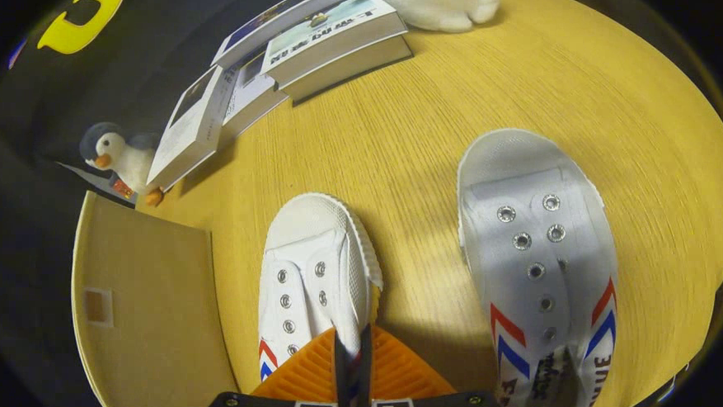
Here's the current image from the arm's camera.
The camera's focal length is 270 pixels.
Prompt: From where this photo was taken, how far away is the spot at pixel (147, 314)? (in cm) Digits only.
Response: 17.6

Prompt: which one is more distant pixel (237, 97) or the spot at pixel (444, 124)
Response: pixel (237, 97)

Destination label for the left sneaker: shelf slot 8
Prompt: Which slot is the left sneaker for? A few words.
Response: Shelf slot 8

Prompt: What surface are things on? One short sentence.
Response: They are on a light wood-grain surface.

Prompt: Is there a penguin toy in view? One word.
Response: Yes

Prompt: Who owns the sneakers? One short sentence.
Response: I can't tell from the photo who owns them.

